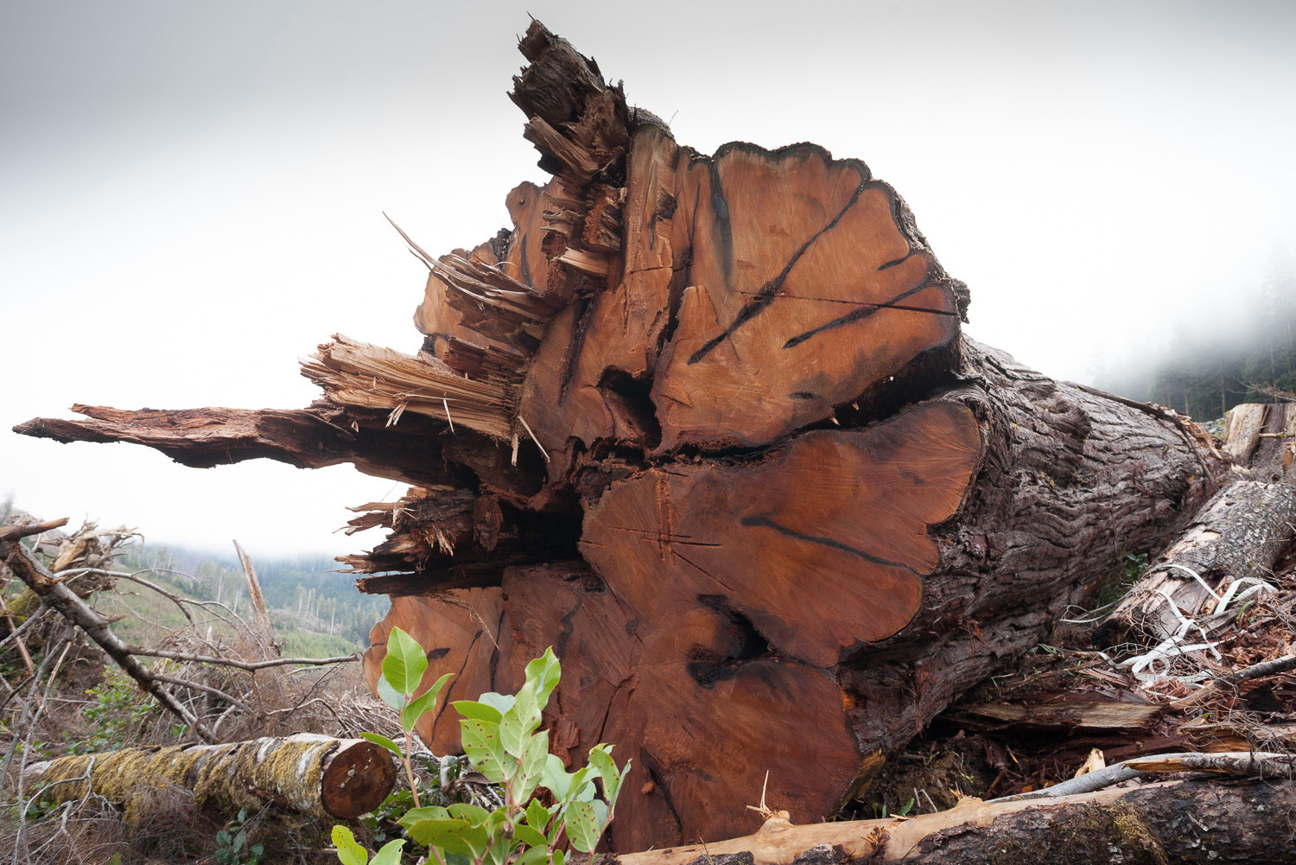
The real-world width of the moss covered log seen at (x=228, y=774) is close to 0.27 metres.
The moss covered log seen at (x=228, y=774) lies at roughly 3.03 metres from the camera.
